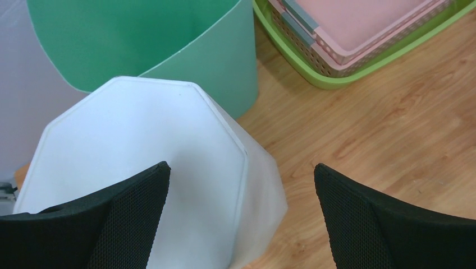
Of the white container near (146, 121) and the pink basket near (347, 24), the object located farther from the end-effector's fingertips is the pink basket.
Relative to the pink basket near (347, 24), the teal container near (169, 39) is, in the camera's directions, 326 mm left, 22 mm down and 13 mm forward.
